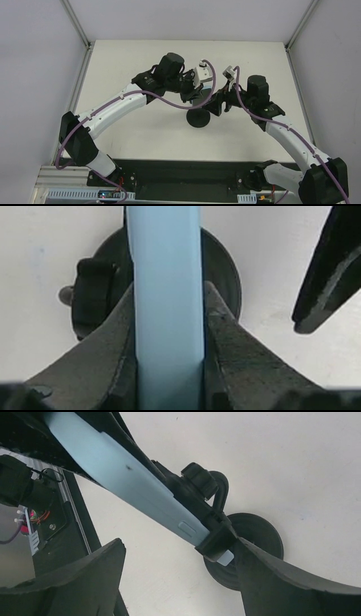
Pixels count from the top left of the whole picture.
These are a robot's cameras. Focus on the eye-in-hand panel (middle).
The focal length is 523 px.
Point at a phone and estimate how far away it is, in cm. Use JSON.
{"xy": [166, 252], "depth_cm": 9.0}
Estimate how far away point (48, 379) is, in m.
0.081
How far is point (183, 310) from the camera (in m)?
0.089
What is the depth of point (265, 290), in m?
0.367
